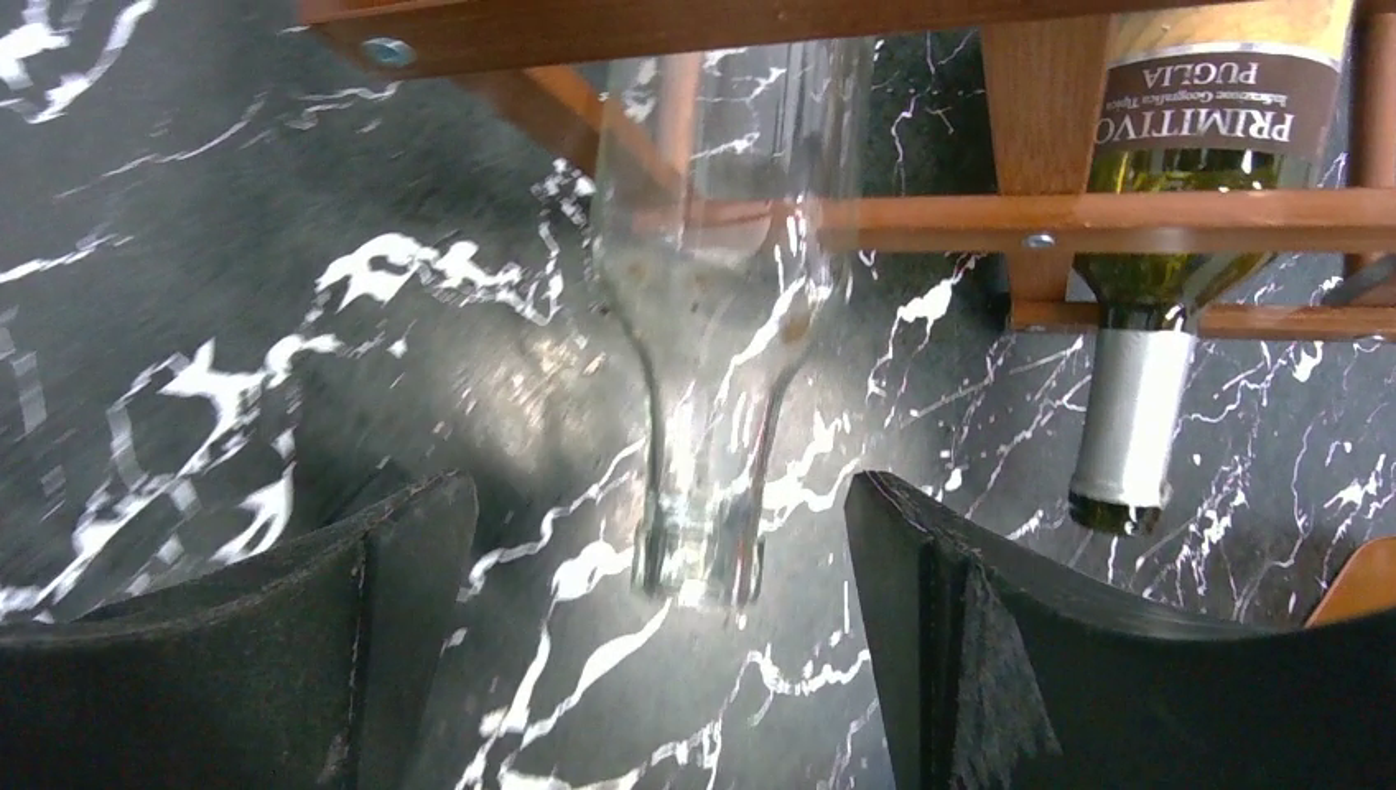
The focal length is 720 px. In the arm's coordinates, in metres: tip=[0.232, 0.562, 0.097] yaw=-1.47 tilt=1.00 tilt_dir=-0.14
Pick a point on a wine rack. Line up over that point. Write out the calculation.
Wine rack: at (496, 45)
Going straight down, the gripper lands at: (582, 479)
Gap right in the picture ~ -0.038 m
Gap up in the picture ~ 0.075 m
Picture right, in the arm's axes = (cos(yaw), sin(yaw)) = (cos(-1.47), sin(-1.47)) = (0.101, -0.995)
Picture up, in the arm's axes = (-sin(yaw), cos(yaw)) = (0.995, 0.101)
Move = gap right * picture right + gap up * picture up = -0.038 * (0.101, -0.995) + 0.075 * (0.995, 0.101) = (0.071, 0.045) m
Target = tip + move = (0.232, 0.562) + (0.071, 0.045) = (0.303, 0.607) m
Distance to move = sqrt(0.071**2 + 0.045**2) = 0.084 m
Lined up to begin with (within 0.02 m)? 0.084 >= 0.02, so no
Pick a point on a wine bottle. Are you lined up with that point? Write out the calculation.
Wine bottle: at (1223, 74)
Going straight down, the gripper lands at: (582, 479)
Gap right in the picture ~ 0.159 m
Gap up in the picture ~ 0.113 m
Picture right, in the arm's axes = (cos(yaw), sin(yaw)) = (cos(-1.47), sin(-1.47)) = (0.101, -0.995)
Picture up, in the arm's axes = (-sin(yaw), cos(yaw)) = (0.995, 0.101)
Move = gap right * picture right + gap up * picture up = 0.159 * (0.101, -0.995) + 0.113 * (0.995, 0.101) = (0.128, -0.147) m
Target = tip + move = (0.232, 0.562) + (0.128, -0.147) = (0.360, 0.415) m
Distance to move = sqrt(0.128**2 + (-0.147)**2) = 0.195 m
Lined up (within 0.02 m)? 0.195 >= 0.02, so no
